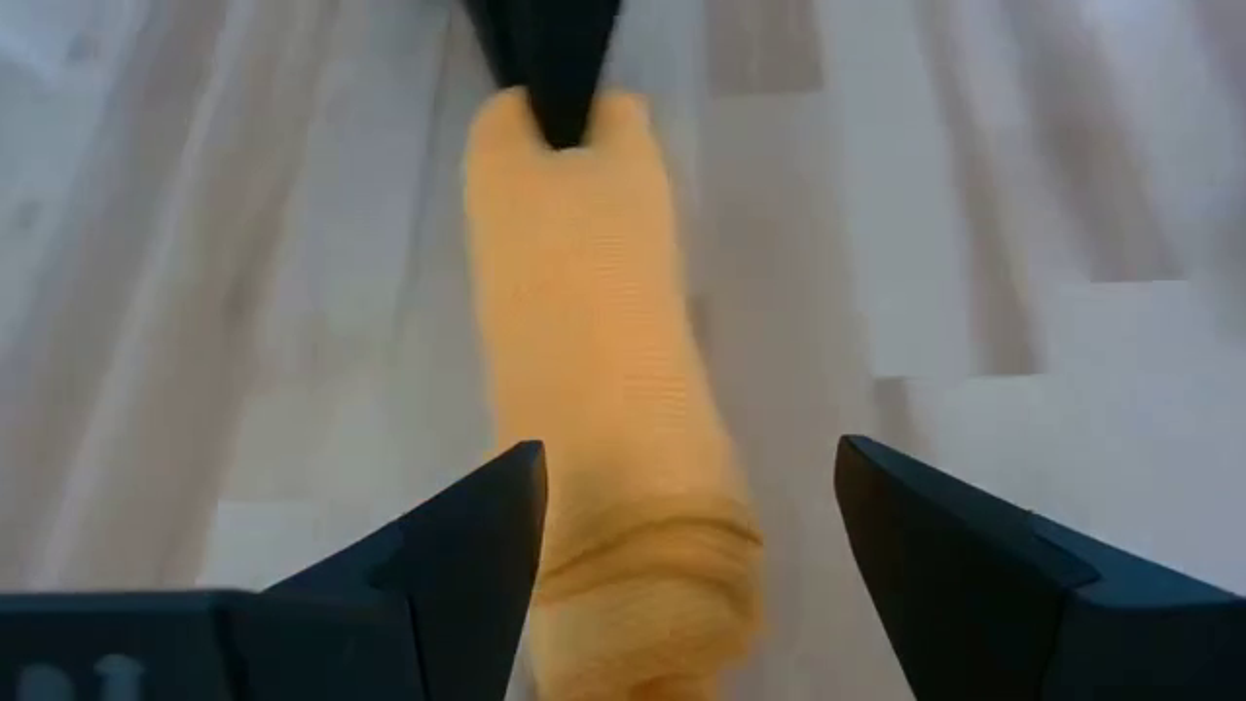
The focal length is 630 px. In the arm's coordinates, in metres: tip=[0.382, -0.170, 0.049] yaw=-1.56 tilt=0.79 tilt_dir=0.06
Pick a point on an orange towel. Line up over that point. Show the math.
Orange towel: at (647, 606)
Where the gripper would land: (682, 501)
Offset right in the picture ~ -0.007 m
Offset up in the picture ~ -0.021 m
Picture right, in the arm's axes = (cos(yaw), sin(yaw)) = (cos(-1.56), sin(-1.56)) = (0.011, -1.000)
Picture up, in the arm's axes = (-sin(yaw), cos(yaw)) = (1.000, 0.011)
Move = offset right * picture right + offset up * picture up = -0.007 * (0.011, -1.000) + (-0.021) * (1.000, 0.011) = (-0.021, 0.007) m
Goal = tip + move = (0.382, -0.170) + (-0.021, 0.007) = (0.361, -0.163) m
Distance to move = sqrt((-0.021)**2 + 0.007**2) = 0.022 m
Lined up to begin with (within 0.02 m)? 0.022 >= 0.02, so no
